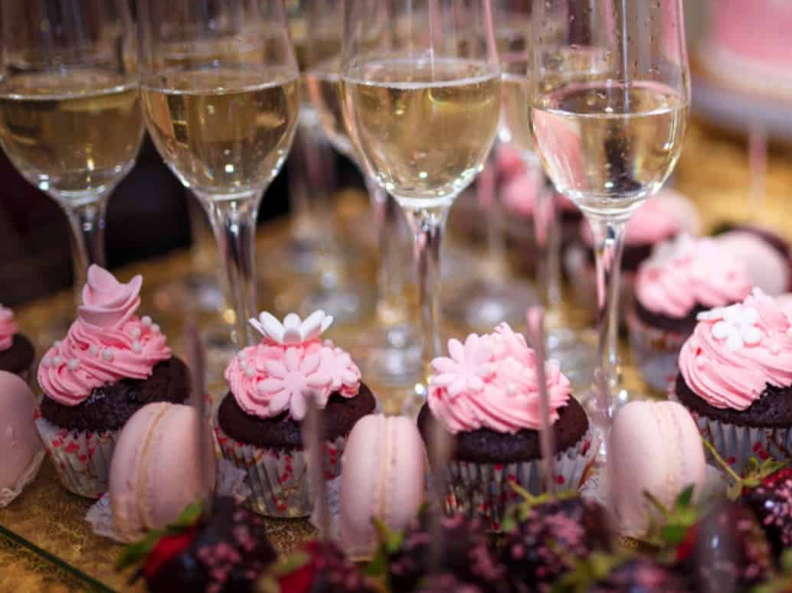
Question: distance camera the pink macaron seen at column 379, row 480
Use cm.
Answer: about 55.3 cm

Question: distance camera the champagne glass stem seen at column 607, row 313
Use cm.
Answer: about 65.0 cm

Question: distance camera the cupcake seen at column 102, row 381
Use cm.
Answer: about 60.2 cm

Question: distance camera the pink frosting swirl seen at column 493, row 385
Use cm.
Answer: about 57.2 cm

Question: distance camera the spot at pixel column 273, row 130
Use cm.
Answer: about 62.6 cm

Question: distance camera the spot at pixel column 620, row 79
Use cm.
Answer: about 59.6 cm

